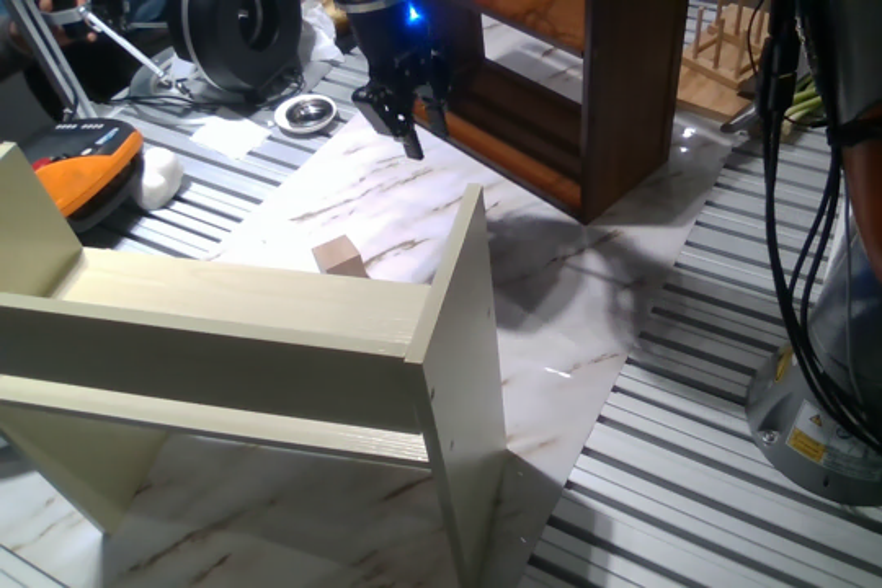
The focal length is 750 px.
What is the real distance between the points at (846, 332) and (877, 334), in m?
0.03
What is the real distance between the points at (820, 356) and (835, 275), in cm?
7.7
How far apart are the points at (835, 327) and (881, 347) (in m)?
0.04
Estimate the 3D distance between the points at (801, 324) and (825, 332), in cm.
3.5
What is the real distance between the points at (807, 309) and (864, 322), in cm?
5.9
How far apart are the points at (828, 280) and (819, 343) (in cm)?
6.1
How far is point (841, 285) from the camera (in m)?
0.69
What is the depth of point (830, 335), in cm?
68.8
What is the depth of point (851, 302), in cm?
68.1
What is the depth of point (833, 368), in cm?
69.0
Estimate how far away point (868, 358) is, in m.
0.67
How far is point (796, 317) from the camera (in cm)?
74.0
